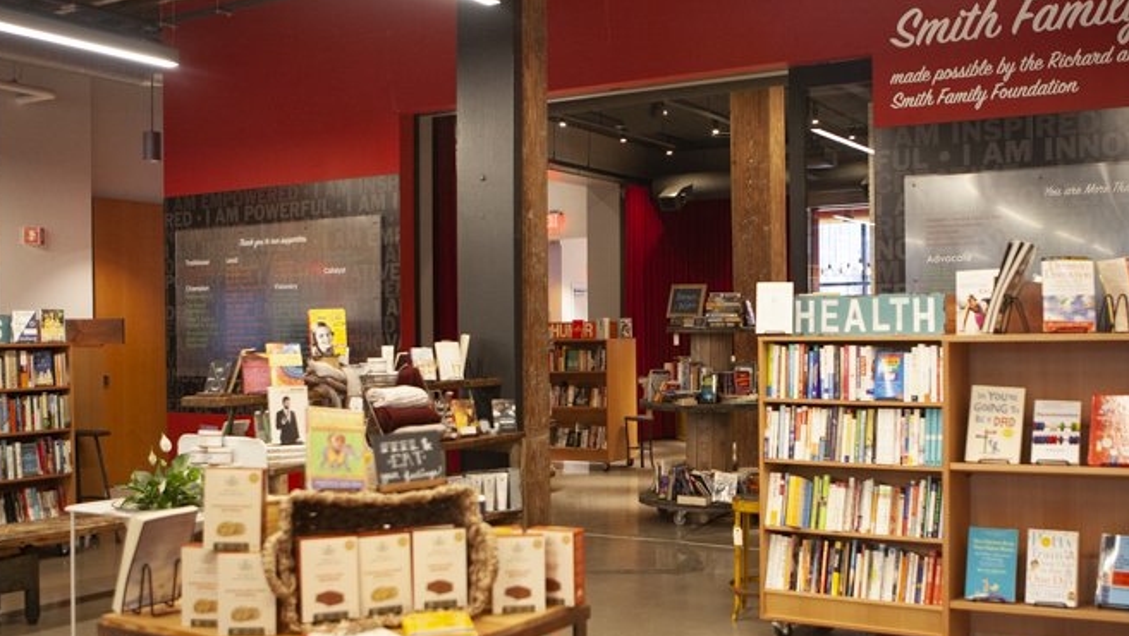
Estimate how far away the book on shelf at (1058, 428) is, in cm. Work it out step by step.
Endpoints: (1055, 400), (1055, 463)
Real span ≈ 19.7 cm
Apparent span = 463 - 400 = 63 px
Focal length ≈ 1090 px
Depth = focal length × real span / apparent span = 1090 × 19.7 / 63 = 340.8 cm
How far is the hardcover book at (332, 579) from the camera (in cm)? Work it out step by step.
Endpoints: (329, 535), (328, 622)
Real span ≈ 20.1 cm
Apparent span = √((329 - 328)² + (622 - 535)²) = 87 px
Depth = focal length × real span / apparent span = 1090 × 20.1 / 87 = 251.8 cm
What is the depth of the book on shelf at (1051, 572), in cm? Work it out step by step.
Endpoints: (1050, 529), (1050, 605)
Real span ≈ 23.5 cm
Apparent span = 605 - 529 = 76 px
Depth = focal length × real span / apparent span = 1090 × 23.5 / 76 = 337.0 cm
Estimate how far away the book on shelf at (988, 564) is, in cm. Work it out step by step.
Endpoints: (991, 527), (991, 601)
Real span ≈ 23.3 cm
Apparent span = 601 - 527 = 74 px
Depth = focal length × real span / apparent span = 1090 × 23.3 / 74 = 343.2 cm
